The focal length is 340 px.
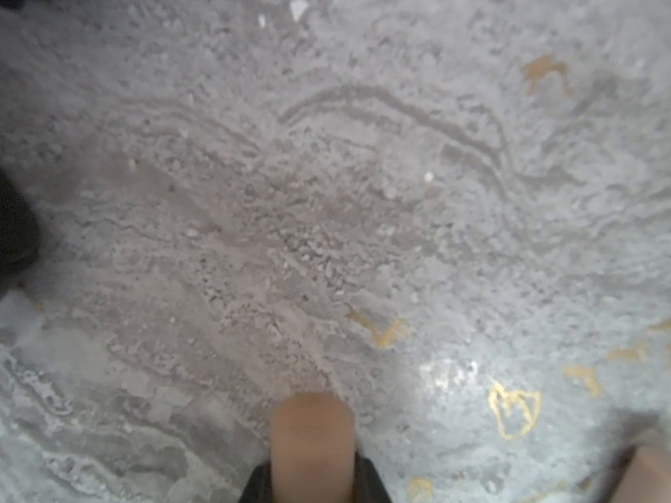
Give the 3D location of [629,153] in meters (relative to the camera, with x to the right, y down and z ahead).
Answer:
(0.062, -0.019, 0.080)

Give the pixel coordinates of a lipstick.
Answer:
[310,434]

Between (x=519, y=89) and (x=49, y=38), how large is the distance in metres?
0.095

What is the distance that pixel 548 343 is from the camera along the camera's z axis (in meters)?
0.087

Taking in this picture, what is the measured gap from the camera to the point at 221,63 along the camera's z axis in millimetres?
71

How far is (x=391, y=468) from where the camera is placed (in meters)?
0.091

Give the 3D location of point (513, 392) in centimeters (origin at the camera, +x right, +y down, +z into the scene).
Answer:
(4.5, 3.4, 8.9)

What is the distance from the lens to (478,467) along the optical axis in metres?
0.092

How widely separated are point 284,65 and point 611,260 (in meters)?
0.084

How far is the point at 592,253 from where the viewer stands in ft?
0.274

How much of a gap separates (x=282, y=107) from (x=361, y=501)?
0.081m

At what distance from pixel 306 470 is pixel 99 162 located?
0.078 m

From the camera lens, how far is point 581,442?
93 millimetres

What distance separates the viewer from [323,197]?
0.254 ft

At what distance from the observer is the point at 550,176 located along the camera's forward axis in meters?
0.080
